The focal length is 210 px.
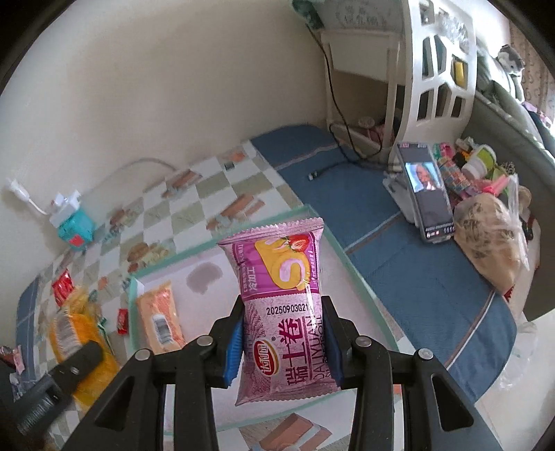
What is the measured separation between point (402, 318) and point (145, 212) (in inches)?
19.91

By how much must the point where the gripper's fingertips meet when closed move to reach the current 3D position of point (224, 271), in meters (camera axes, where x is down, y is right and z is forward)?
(0.001, -0.078, 0.156)

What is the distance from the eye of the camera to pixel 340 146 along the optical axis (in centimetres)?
43.1

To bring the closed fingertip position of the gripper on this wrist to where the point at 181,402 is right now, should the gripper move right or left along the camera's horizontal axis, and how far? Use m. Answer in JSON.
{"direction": "left", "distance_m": 0.030}

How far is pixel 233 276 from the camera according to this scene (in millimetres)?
279

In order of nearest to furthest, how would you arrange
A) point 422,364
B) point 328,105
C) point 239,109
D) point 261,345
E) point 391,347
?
1. point 422,364
2. point 261,345
3. point 391,347
4. point 239,109
5. point 328,105

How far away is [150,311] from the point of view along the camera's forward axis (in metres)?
0.218

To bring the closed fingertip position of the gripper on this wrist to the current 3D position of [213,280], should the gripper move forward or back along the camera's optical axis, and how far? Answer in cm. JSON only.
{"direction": "forward", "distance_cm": 15.0}

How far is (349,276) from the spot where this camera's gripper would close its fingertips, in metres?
0.144

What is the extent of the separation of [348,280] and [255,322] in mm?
181

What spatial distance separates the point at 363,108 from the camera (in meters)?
0.533

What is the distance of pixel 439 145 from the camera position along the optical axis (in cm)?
38.3

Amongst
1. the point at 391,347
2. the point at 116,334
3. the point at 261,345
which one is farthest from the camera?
the point at 116,334

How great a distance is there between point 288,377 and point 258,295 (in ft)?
0.138

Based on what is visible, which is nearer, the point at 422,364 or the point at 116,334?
the point at 422,364

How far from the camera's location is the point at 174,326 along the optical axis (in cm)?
21.9

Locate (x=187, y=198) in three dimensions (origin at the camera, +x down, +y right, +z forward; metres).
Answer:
(-0.091, -0.188, 0.393)

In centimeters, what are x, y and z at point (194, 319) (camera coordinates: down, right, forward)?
(9.7, -11.3, 24.9)

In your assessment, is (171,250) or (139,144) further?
(139,144)

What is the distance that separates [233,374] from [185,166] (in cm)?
52.0

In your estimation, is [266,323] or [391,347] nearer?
[266,323]

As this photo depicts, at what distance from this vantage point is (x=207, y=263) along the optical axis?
29.5 cm

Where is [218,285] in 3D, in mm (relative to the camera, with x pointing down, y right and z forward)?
(55, -85, 274)

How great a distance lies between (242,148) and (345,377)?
0.490 m

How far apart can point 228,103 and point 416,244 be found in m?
0.486

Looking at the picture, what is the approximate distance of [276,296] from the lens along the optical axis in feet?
0.311

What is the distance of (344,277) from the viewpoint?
10.00 inches
